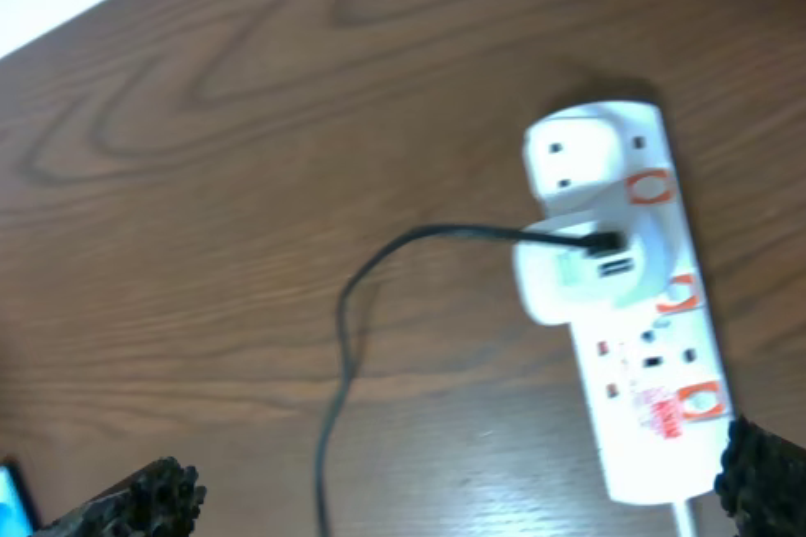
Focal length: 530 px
Input: Measure the sideways offset of the white adapter at (627, 294) from the jaws.
Output: 0.09 m right
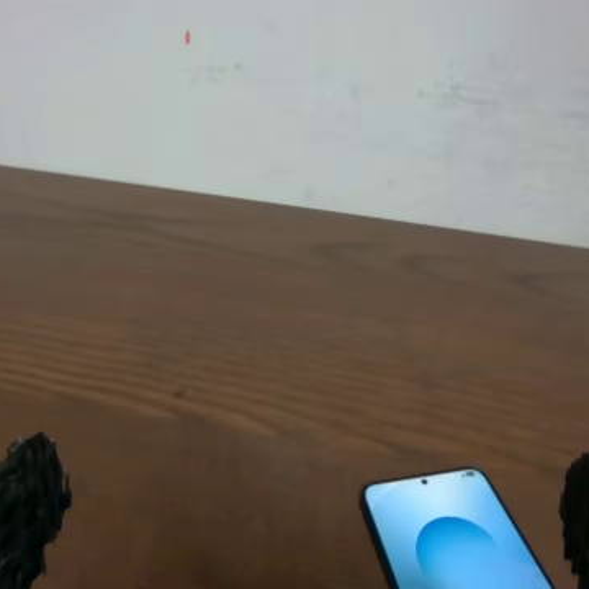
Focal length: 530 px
Input: Measure the sideways offset of the phone at (445, 532) from the jaws.
Output: 0.07 m right
